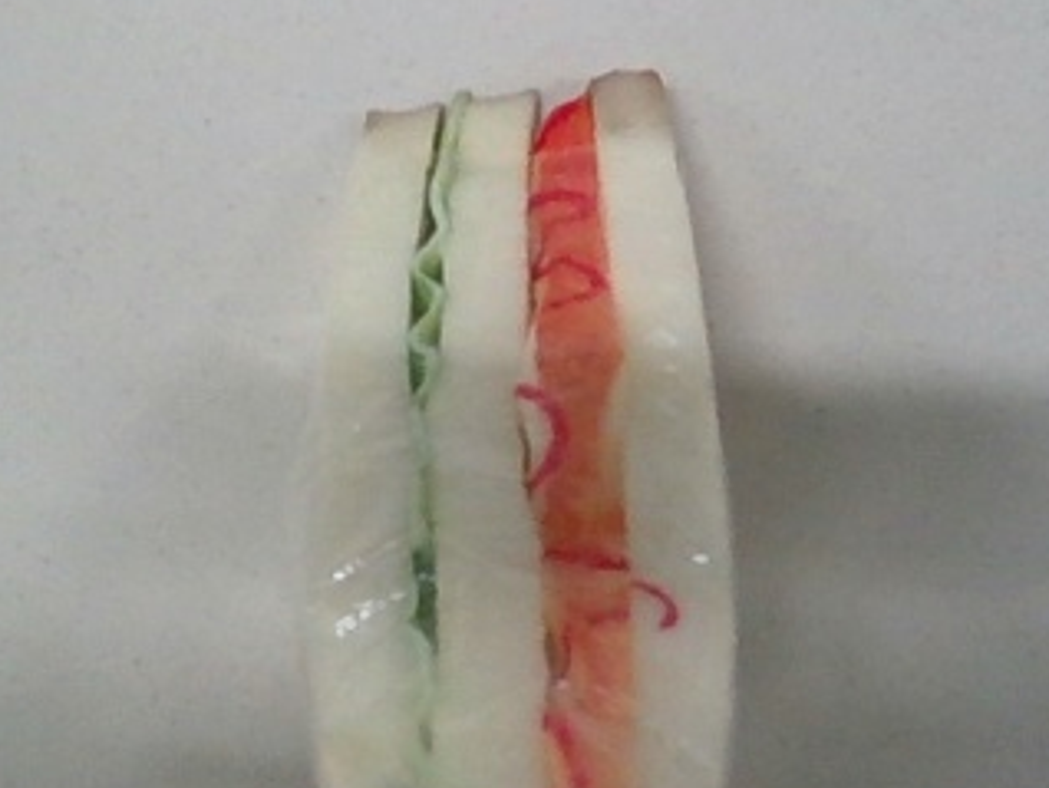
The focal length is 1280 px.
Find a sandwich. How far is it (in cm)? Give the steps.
Position in the image: (516, 631)
Endpoints: (307, 678), (735, 655)
Size in pixels = √((735 − 307)² + (678 − 655)²) = 429 px
Physical size ≈ 4.9 cm
Distance from the camera = focal length × physical size / size in pixels = 1280 × 4.9 / 429 = 14.6 cm
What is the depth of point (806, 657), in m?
0.219
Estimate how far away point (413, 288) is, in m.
0.175
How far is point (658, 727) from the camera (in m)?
0.143
